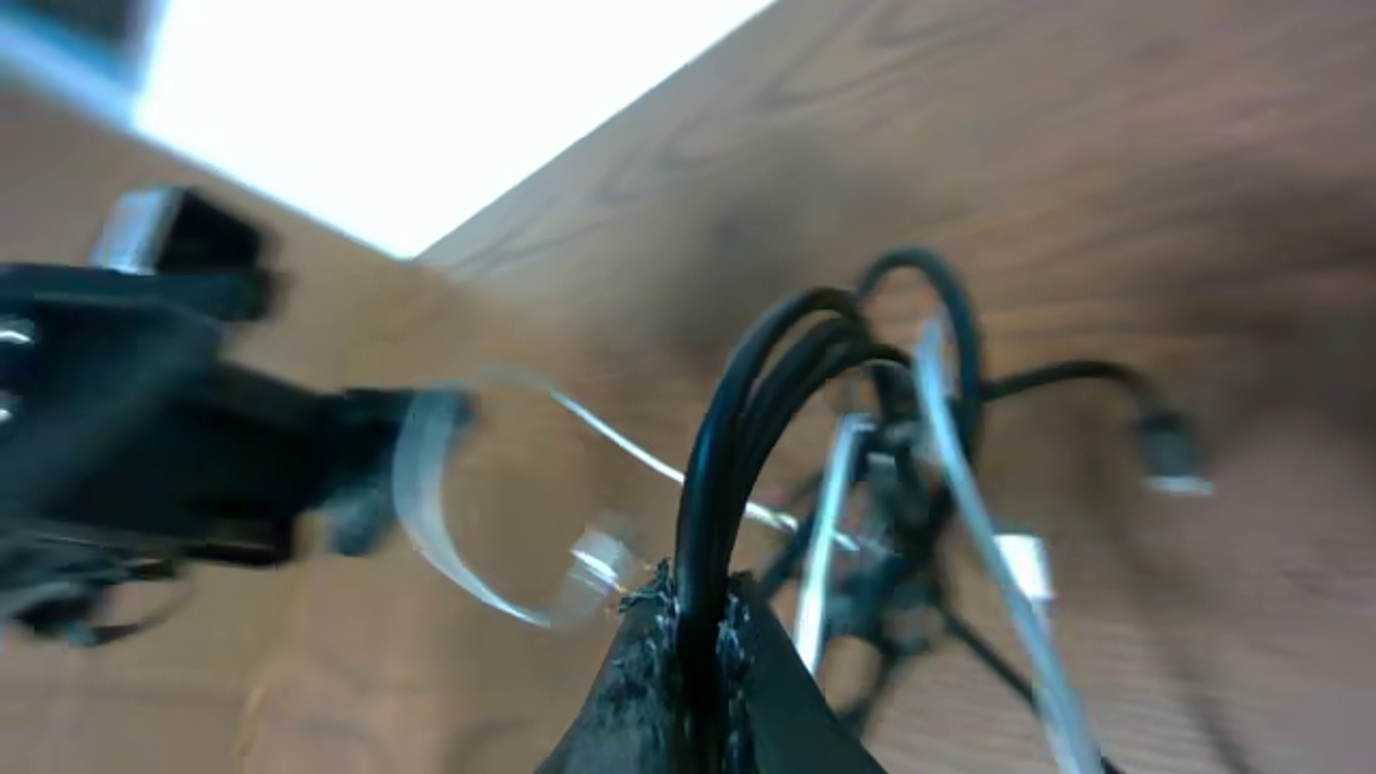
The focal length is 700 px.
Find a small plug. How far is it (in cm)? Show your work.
Position in the image: (1172, 459)
Endpoints: (1157, 413), (1183, 496)
Size in the image = √((1183 − 1157)² + (496 − 413)²) = 87 px
True size ≈ 2.9 cm
Depth = focal length × true size / size in the image = 700 × 2.9 / 87 = 23.3 cm
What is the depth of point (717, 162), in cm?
50.6
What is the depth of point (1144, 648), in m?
0.220
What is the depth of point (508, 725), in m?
0.450
